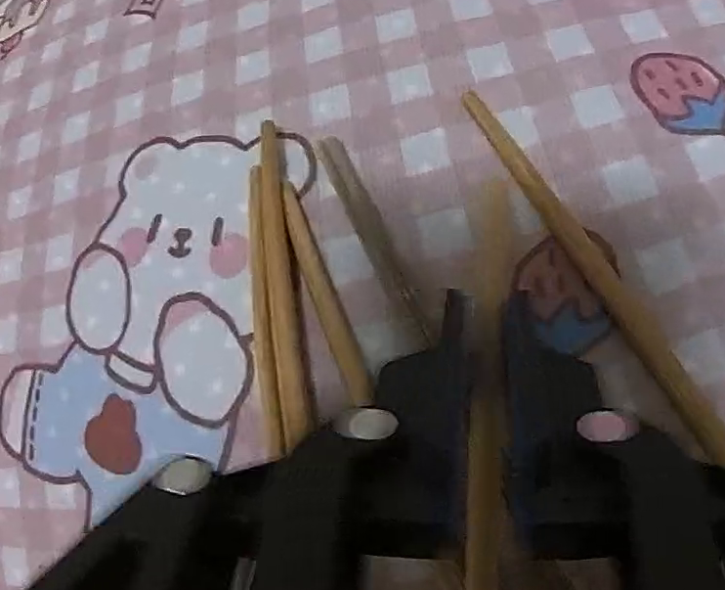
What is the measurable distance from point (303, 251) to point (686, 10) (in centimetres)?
13.1

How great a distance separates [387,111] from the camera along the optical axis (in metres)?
0.160

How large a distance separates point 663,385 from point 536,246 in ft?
0.145

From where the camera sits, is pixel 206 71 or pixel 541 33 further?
pixel 206 71

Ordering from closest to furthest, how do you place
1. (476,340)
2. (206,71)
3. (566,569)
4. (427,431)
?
(427,431)
(566,569)
(476,340)
(206,71)

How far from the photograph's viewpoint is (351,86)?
166mm

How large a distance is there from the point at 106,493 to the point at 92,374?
3.3 centimetres

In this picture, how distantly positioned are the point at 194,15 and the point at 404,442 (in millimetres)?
176

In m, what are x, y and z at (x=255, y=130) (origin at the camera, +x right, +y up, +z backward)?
(-0.032, 0.046, -0.170)

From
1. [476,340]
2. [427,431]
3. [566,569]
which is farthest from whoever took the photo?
[476,340]

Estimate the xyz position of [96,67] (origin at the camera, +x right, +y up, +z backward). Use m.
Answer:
(-0.104, 0.078, -0.201)

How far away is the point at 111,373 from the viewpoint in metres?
0.156

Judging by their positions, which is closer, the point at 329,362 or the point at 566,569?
the point at 566,569

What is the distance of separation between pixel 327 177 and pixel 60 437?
0.107 m

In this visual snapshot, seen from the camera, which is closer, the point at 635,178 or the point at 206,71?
the point at 635,178

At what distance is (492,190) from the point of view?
144mm

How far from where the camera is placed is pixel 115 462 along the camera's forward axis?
14.7cm

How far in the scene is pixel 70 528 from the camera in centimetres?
14.4

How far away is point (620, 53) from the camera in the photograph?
0.483ft

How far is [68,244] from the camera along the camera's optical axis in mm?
175

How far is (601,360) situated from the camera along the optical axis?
12.5cm

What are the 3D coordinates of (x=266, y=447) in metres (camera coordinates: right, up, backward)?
(-0.023, -0.036, -0.139)

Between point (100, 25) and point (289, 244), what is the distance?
0.138m
